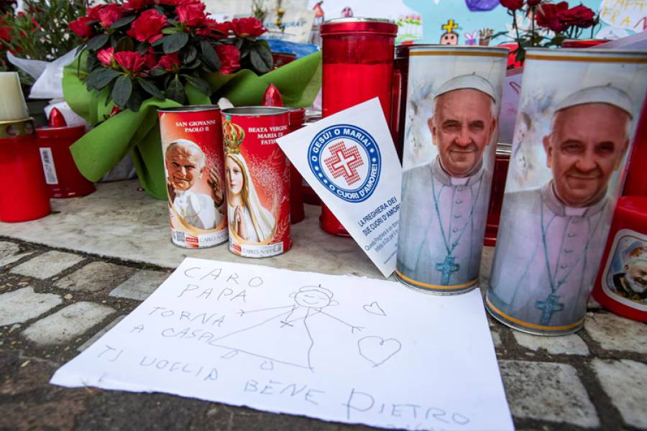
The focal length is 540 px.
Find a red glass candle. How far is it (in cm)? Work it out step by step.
Position in the image: (354, 73)
Edge pixels: (331, 233), (363, 19)
Apparent size = √((363 − 331)² + (233 − 19)²) = 216 px
True size ≈ 24.1 cm
Depth = focal length × true size ÷ apparent size = 540 × 24.1 ÷ 216 = 60.2 cm
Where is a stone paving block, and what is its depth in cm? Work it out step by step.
Position in the image: (66, 323)
Edge pixels: (26, 338), (110, 307)
Apparent size = √((110 − 26)² + (338 − 307)²) = 90 px
True size ≈ 8.0 cm
Depth = focal length × true size ÷ apparent size = 540 × 8.0 ÷ 90 = 48.0 cm
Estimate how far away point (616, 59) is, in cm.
40.3
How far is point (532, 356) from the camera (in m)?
0.452
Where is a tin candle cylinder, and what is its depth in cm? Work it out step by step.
Position in the image: (447, 166)
Edge pixels: (434, 291), (460, 47)
Apparent size = √((460 − 434)² + (291 − 47)²) = 245 px
True size ≈ 22.3 cm
Depth = focal length × true size ÷ apparent size = 540 × 22.3 ÷ 245 = 49.2 cm
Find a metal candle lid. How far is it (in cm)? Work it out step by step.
Position in the image: (359, 26)
Edge pixels: (320, 26), (397, 26)
Apparent size = 397 − 320 = 77 px
True size ≈ 8.2 cm
Depth = focal length × true size ÷ apparent size = 540 × 8.2 ÷ 77 = 57.5 cm
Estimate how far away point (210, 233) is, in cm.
63.8
